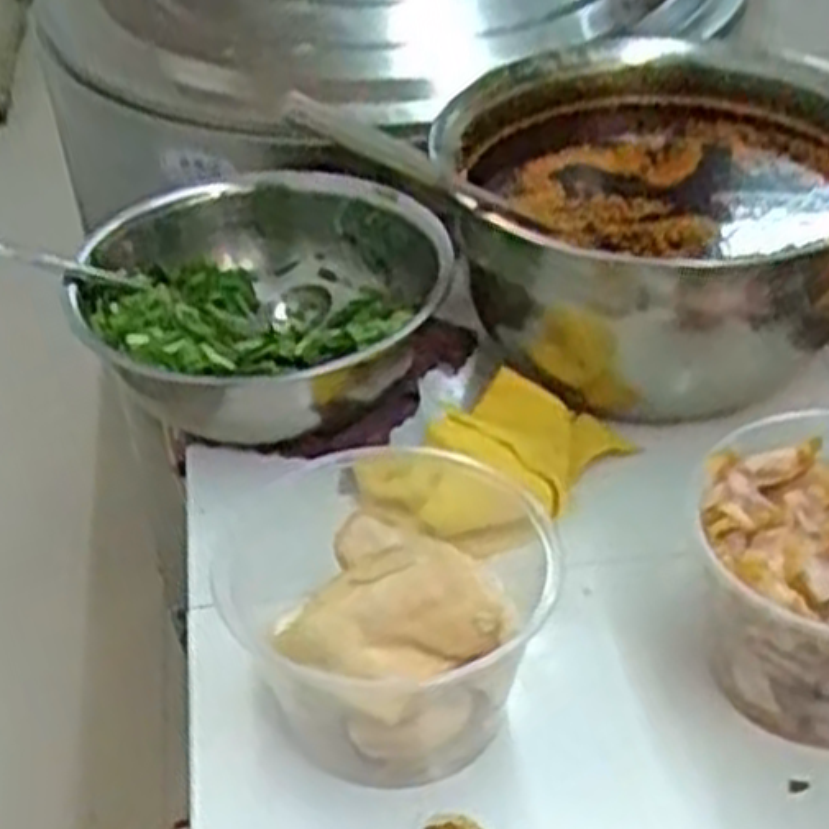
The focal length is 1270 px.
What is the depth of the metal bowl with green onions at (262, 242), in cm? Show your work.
Opposite edges: (64, 288), (450, 288)
True size: about 27.2 cm
Size in pixels = 450 - 64 = 386 px
Distance from the camera = focal length * true size / size in pixels = 1270 * 27.2 / 386 = 89.5 cm
